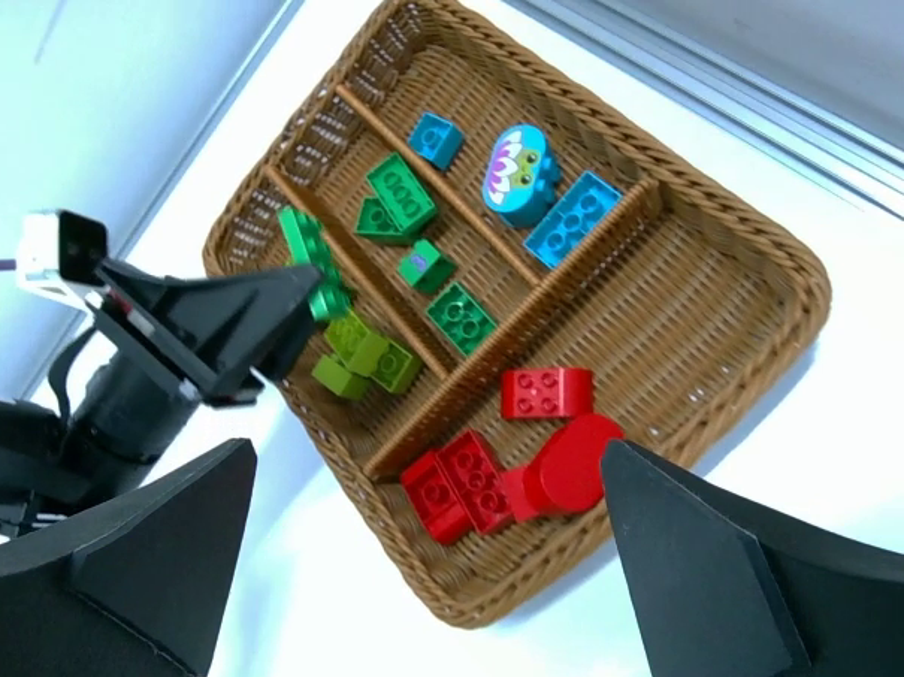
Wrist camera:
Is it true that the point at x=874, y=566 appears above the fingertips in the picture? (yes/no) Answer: no
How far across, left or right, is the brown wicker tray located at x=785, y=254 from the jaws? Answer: right: 18.1 centimeters
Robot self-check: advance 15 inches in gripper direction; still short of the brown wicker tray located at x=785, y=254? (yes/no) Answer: no
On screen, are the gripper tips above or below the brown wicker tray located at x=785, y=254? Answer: below
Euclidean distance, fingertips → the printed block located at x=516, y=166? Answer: 30.0 centimeters
